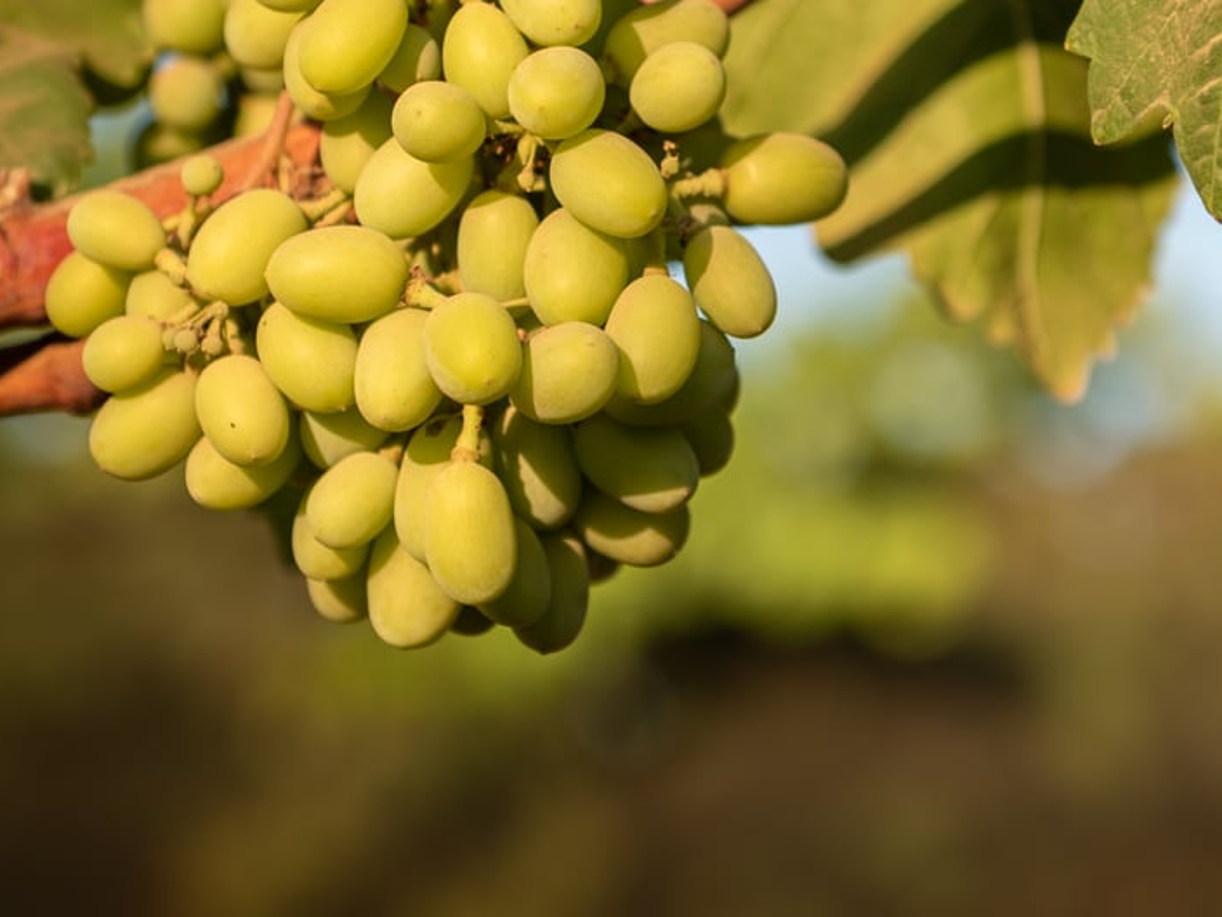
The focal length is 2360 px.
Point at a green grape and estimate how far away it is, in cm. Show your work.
Pixel: (467, 532)
Edges: (457, 459), (478, 603)
Apparent size = √((478 − 457)² + (603 − 459)²) = 146 px
Physical size ≈ 2.3 cm
Distance from the camera = focal length × physical size ÷ apparent size = 2360 × 2.3 ÷ 146 = 37.2 cm
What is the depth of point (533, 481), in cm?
40.4
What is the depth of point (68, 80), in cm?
48.6
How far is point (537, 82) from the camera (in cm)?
38.0
